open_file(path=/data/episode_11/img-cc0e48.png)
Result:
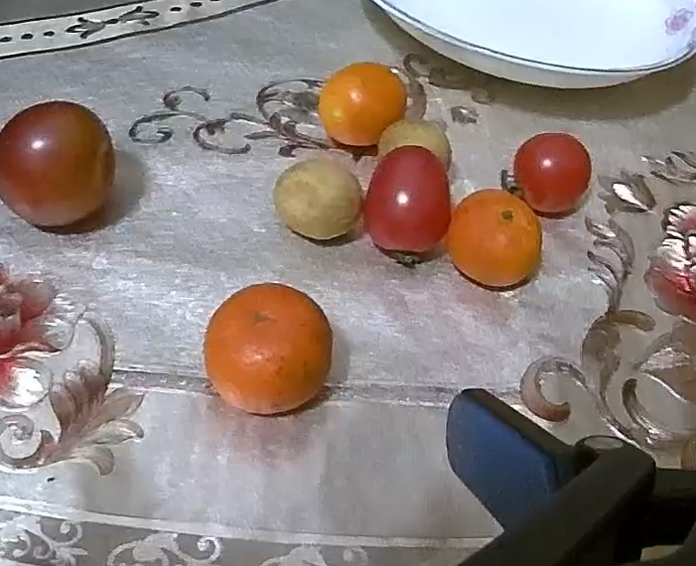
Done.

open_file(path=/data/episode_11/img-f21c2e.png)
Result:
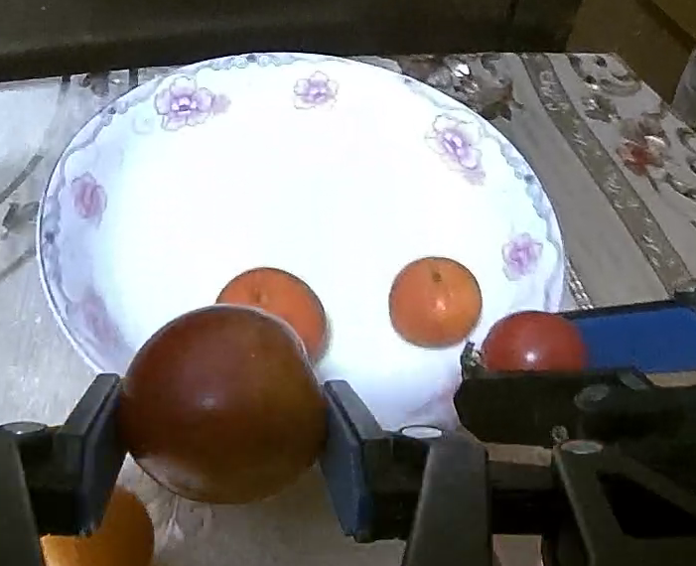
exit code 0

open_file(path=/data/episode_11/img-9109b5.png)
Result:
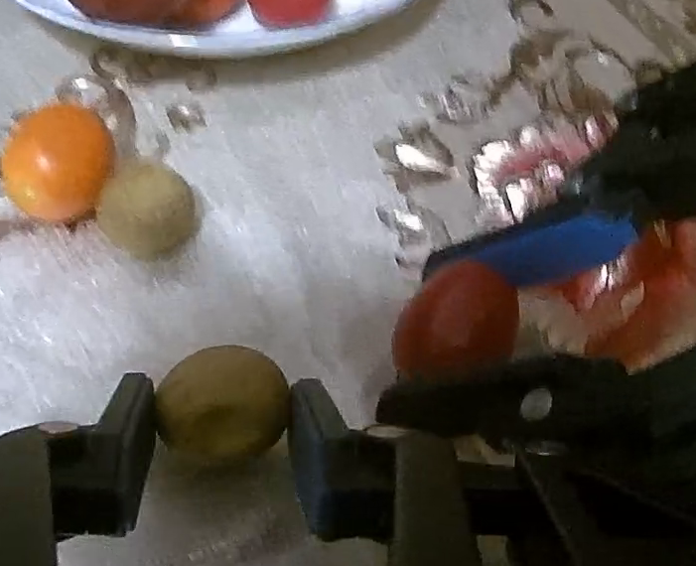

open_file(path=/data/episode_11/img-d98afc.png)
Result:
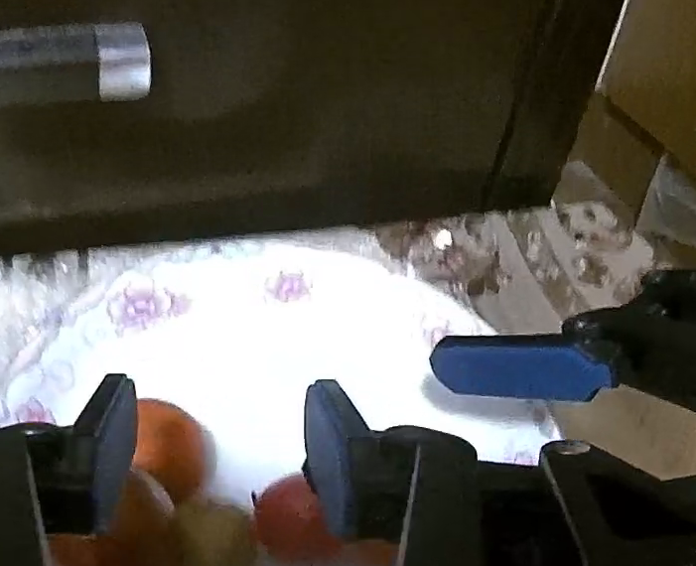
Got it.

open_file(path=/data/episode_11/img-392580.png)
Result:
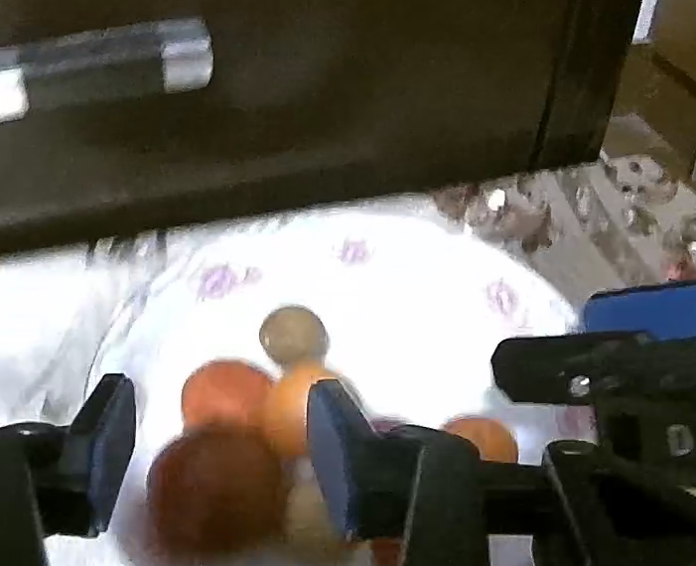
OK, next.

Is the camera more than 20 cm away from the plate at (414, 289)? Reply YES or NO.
YES
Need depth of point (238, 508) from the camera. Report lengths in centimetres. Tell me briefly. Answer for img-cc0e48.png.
It's roughly 18.2 cm from the lens.
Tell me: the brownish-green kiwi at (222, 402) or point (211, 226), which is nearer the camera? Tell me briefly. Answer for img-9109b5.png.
Should be the brownish-green kiwi at (222, 402).
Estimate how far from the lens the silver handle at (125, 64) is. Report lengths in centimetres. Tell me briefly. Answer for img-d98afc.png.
Roughly 23.3 cm.
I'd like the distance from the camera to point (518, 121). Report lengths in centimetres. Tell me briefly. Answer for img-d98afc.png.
Approximately 34.8 cm.
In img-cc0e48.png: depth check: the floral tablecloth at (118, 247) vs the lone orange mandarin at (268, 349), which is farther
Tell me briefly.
The floral tablecloth is farther.
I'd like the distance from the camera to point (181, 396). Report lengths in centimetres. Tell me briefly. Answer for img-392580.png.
Estimated at 24.1 cm.
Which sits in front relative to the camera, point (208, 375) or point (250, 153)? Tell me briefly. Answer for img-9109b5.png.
It's point (208, 375).
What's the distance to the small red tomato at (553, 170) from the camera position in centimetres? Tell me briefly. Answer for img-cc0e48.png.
24.8 cm, roughly.
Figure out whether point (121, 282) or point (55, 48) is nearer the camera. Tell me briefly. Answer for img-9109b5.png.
Pretty sure it's point (121, 282).
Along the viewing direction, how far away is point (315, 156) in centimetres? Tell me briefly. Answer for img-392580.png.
Somewhere near 33.4 cm.
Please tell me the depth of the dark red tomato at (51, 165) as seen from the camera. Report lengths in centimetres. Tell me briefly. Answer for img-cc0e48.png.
Roughly 21.1 cm.
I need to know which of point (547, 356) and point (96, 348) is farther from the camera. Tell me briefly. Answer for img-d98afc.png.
Point (96, 348) is further away.
